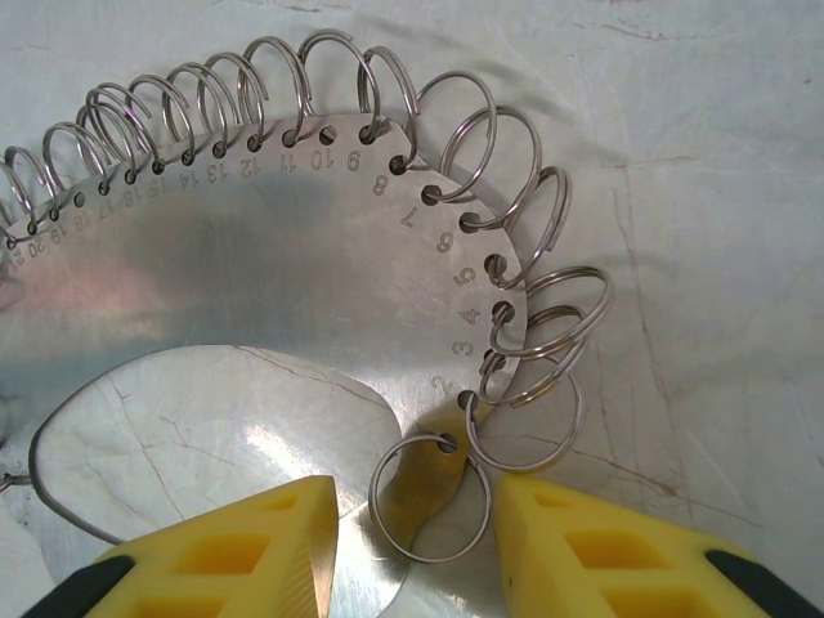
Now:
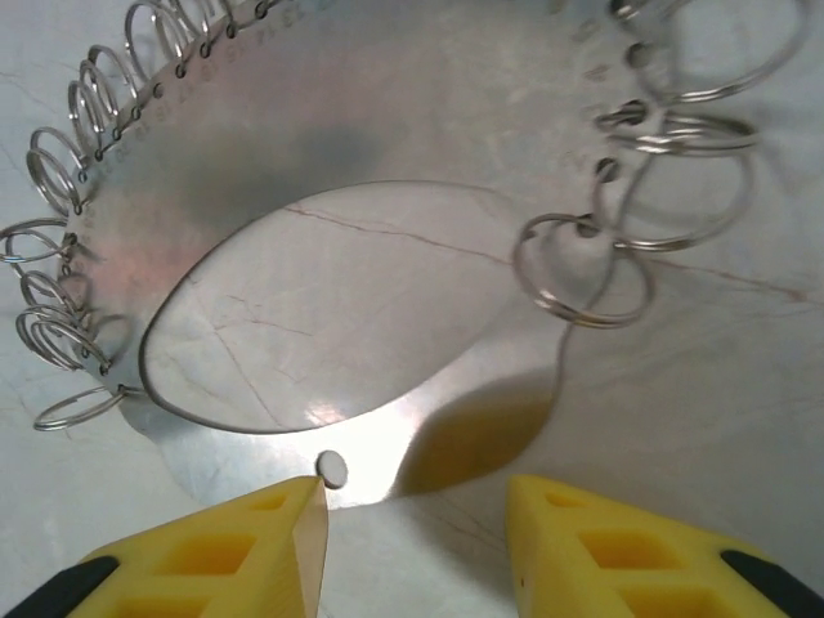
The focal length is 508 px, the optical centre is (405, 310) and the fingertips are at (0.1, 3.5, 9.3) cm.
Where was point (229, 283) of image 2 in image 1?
[159, 403]
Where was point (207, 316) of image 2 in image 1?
[136, 432]
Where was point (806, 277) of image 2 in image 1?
[678, 475]
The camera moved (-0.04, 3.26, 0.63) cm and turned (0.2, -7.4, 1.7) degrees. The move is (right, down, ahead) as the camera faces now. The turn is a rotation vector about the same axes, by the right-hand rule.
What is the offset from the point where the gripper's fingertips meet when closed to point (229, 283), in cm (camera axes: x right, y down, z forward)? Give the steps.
Same point in image 1: (159, 403)
Lens distortion: small
With the camera's turn undone = (159, 403) rotated by (-0.2, 7.4, -1.7) degrees = (238, 406)
Parallax in y = 406 − 283 = 123 px
Pixels from centre = 406 − 310 = 96 px
Depth = (focal length × move down − pixels from centre × move ahead) / parallax = (508 × 3.26 − 96 × 0.63) / 123 = (1656.08 − 60.48) / 123 = 1595.6 / 123 = 13.0 cm
Right of the camera = (x − centre x) × depth / focal length = (229 − 405) × 13.0 / 508 = -4.5 cm
Down from the camera = (y − centre y) × depth / focal length = (283 − 310) × 13.0 / 508 = -0.7 cm
Offset = (right, down, depth) − fingertips = (-4.5, -0.7, 13.0) − (0.1, 3.5, 9.3) = (-4.6, -4.2, 3.7) cm
Is that point where the fingertips would close? no
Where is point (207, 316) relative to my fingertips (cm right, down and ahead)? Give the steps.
Same point in image 1: (136, 432)
Lens distortion: small
With the camera's turn undone = (136, 432) rotated by (-0.2, 7.4, -1.7) degrees = (218, 434)
Parallax in y = 434 − 316 = 118 px
Pixels from centre = 434 − 310 = 124 px
Depth = (focal length × move down − pixels from centre × move ahead) / parallax = (508 × 3.26 − 124 × 0.63) / 118 = (1656.08 − 78.12) / 118 = 1577.96 / 118 = 13.4 cm
Right of the camera = (x − centre x) × depth / focal length = (207 − 405) × 13.4 / 508 = -5.2 cm
Down from the camera = (y − centre y) × depth / focal length = (316 − 310) × 13.4 / 508 = 0.2 cm
Offset = (right, down, depth) − fingertips = (-5.2, 0.2, 13.4) − (0.1, 3.5, 9.3) = (-5.3, -3.3, 4.1) cm
Is that point where the fingertips would close? no
